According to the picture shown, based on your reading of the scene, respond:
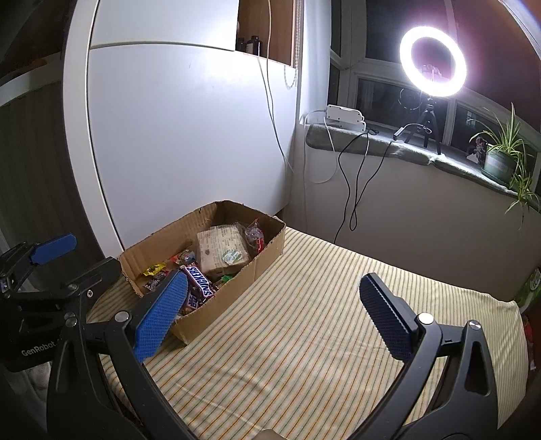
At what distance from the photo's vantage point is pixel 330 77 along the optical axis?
1.00 m

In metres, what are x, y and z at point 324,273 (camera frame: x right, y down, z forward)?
(0.094, 0.105, 0.349)

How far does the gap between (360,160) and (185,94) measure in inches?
21.00

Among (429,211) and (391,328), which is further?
(429,211)

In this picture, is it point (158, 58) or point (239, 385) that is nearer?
point (239, 385)

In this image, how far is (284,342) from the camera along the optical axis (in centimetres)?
23.9

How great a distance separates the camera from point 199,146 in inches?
15.30

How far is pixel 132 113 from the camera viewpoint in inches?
9.56

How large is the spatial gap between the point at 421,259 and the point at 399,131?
1.472 ft

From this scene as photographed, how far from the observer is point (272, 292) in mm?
312

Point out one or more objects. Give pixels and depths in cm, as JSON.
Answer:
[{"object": "striped yellow cloth", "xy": [304, 325], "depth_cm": 26.3}]

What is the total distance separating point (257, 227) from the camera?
38.4 cm

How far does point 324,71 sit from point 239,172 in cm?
63.6

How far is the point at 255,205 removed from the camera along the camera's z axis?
2.117 feet

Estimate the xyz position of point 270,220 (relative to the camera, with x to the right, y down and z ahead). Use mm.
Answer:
(-1, 11, 390)

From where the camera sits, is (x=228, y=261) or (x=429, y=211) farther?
(x=429, y=211)

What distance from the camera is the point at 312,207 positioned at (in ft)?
2.56

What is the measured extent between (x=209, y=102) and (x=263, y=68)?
210 millimetres
